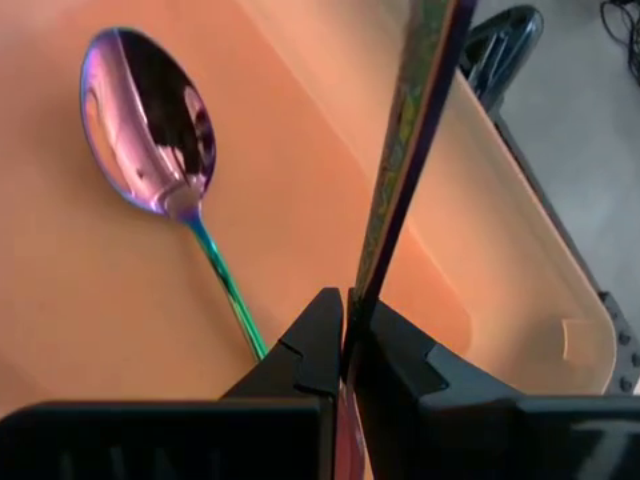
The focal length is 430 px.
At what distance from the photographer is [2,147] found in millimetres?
141

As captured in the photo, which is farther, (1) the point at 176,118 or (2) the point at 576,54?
(2) the point at 576,54

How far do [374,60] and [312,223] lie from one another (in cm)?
8.9

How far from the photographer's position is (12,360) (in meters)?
0.138

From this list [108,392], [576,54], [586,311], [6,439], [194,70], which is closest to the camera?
[6,439]

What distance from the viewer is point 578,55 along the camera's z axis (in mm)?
1934

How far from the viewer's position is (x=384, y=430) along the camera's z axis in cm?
7.5

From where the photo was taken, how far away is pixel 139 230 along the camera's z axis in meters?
0.160

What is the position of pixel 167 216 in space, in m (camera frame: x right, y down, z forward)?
(-0.057, -0.009, 0.159)

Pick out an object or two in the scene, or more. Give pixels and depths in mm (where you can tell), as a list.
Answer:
- iridescent purple spoon (147, 120): 145 mm
- slim iridescent utensil (406, 120)

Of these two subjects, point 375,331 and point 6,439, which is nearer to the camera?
point 6,439

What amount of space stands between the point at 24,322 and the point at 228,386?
75mm

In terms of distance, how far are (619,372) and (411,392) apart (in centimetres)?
28.5

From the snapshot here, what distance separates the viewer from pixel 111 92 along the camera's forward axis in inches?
5.39

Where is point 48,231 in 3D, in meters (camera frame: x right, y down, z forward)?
(-0.093, -0.003, 0.146)

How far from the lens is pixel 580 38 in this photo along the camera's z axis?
1.955m

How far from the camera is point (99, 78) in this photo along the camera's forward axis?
0.441ft

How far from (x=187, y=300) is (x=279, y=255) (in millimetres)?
43
